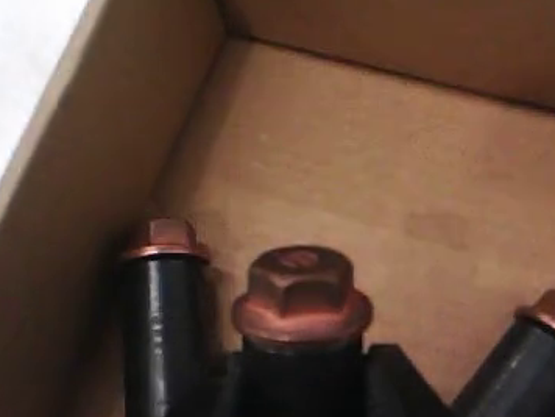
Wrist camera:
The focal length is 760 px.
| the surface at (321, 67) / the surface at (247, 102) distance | 0.024 meters |
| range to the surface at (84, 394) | 0.207 meters |
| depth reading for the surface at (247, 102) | 0.223 meters |
